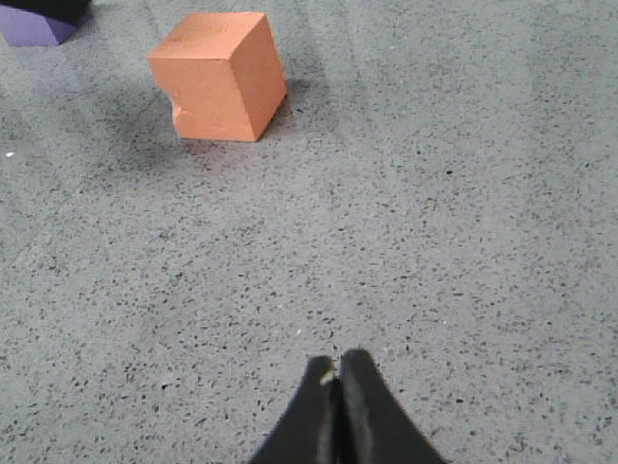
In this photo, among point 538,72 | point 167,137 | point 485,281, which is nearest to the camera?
point 485,281

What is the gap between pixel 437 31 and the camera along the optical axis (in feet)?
1.518

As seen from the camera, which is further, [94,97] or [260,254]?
[94,97]

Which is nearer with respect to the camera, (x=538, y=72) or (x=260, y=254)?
(x=260, y=254)

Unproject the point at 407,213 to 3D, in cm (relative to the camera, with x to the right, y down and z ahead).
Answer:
(5.4, -1.0, 32.6)

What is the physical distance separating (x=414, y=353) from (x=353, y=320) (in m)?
0.034

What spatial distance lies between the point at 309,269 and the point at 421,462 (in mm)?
236

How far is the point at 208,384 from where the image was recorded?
27.3 centimetres

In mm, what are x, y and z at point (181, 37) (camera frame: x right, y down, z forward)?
(-81, -124, 391)

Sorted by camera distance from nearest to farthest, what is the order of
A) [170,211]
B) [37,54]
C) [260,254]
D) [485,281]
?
1. [485,281]
2. [260,254]
3. [170,211]
4. [37,54]

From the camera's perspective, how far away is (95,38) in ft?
1.863

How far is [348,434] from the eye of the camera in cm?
8.9

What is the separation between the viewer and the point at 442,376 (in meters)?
0.252

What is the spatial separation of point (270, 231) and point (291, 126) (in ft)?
0.330

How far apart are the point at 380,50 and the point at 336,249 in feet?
0.681

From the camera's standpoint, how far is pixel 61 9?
324 mm

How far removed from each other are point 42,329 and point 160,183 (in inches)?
4.55

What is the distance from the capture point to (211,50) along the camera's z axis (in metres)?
0.370

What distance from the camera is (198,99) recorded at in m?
0.391

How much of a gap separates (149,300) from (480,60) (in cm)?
27.8

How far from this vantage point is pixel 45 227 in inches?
14.92

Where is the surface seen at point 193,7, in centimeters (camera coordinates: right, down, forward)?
(-10.9, -21.2, 58.0)

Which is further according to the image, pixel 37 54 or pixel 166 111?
pixel 37 54
